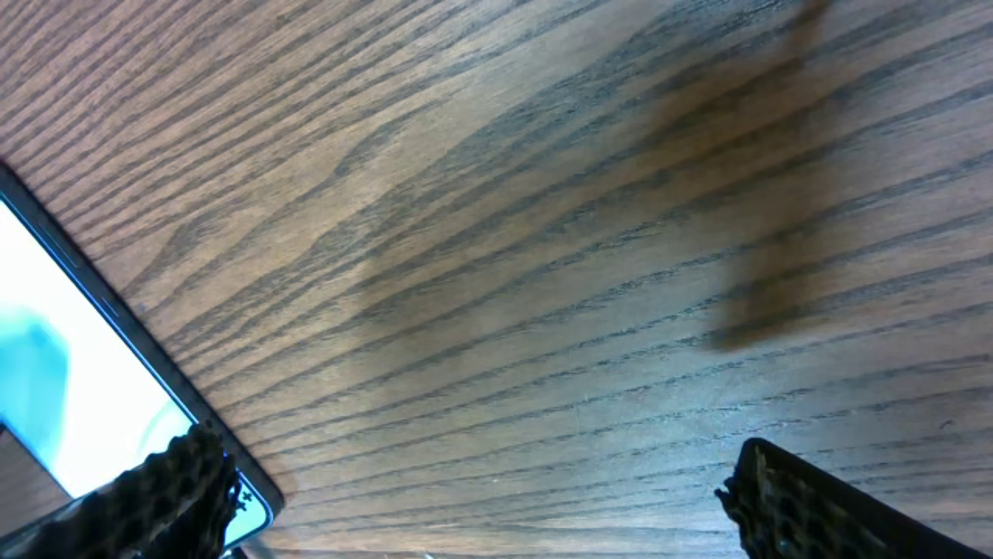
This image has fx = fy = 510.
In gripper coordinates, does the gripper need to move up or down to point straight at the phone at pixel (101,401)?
To aim directly at the phone at pixel (101,401), the end effector must shift, in its own frame, down.
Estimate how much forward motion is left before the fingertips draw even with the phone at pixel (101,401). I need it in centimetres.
In the pointing direction, the distance still to close between the jaws and the phone at pixel (101,401) is 7.6 cm.
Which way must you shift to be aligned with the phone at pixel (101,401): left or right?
To reach the phone at pixel (101,401), the hand has to go left.
